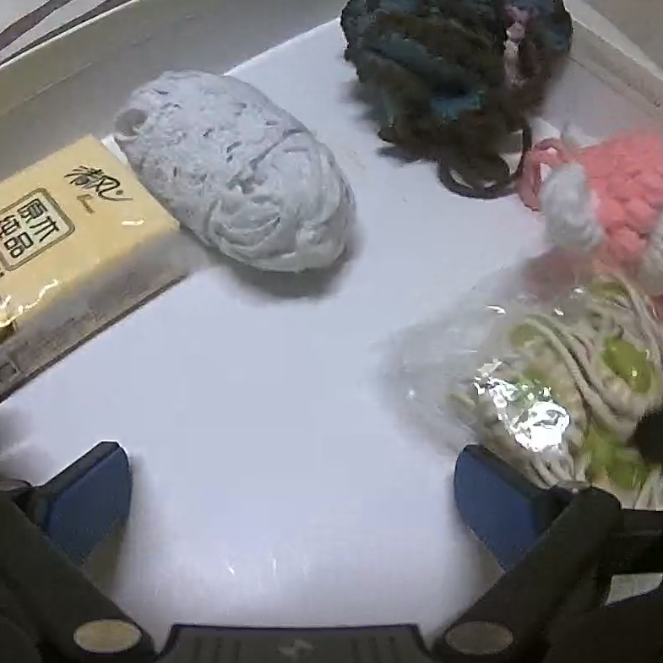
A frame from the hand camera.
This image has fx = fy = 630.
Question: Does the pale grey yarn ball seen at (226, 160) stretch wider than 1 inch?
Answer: Yes

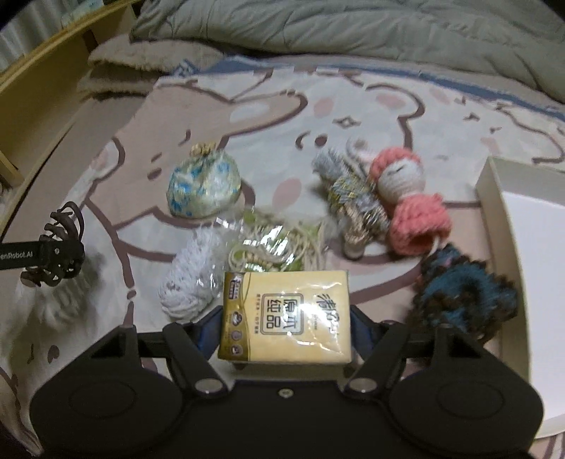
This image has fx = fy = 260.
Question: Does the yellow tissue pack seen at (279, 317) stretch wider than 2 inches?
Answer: Yes

